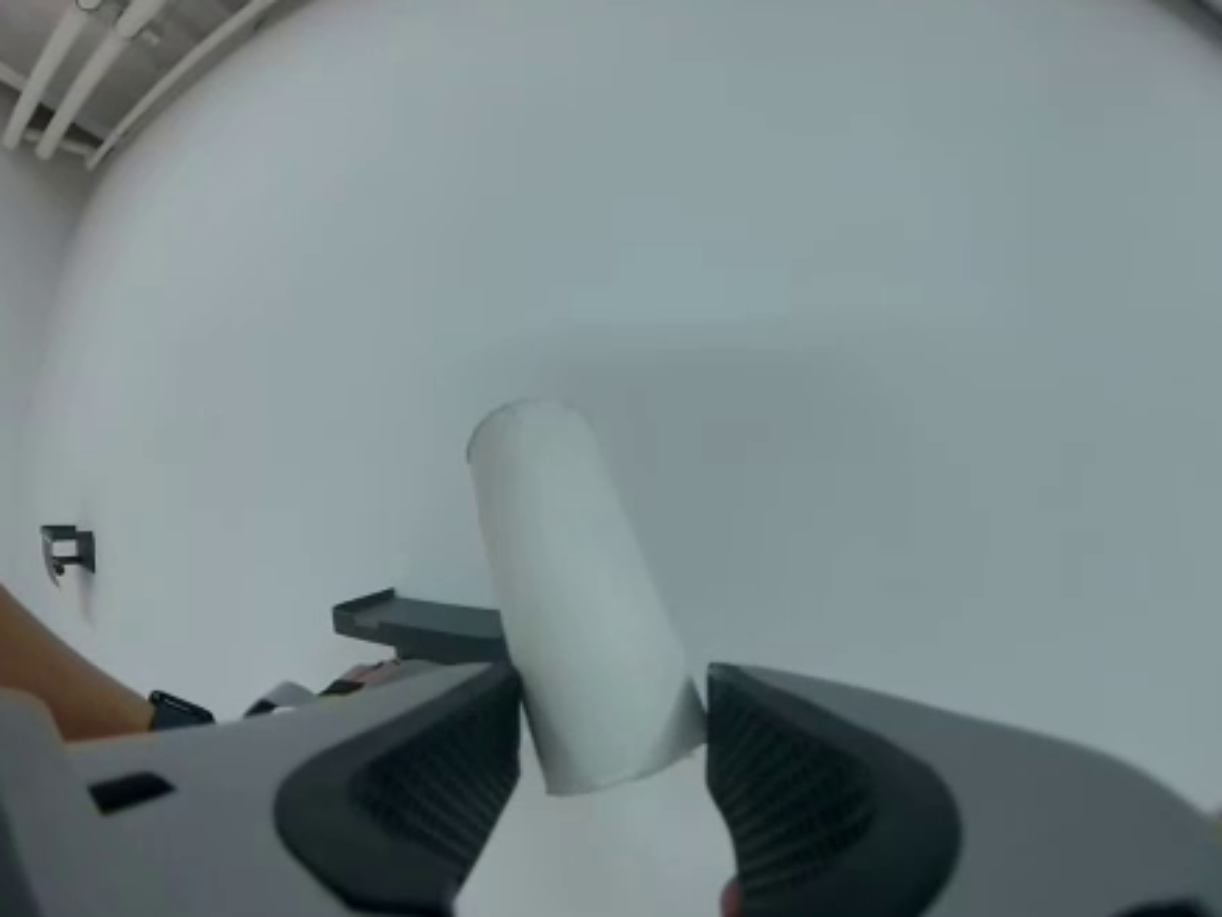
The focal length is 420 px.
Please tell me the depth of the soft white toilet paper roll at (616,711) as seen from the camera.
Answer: 9.4 cm.
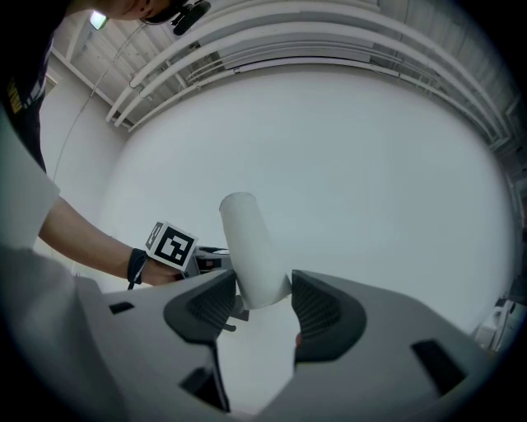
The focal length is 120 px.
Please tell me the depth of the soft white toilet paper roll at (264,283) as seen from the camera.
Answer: 9.7 cm.
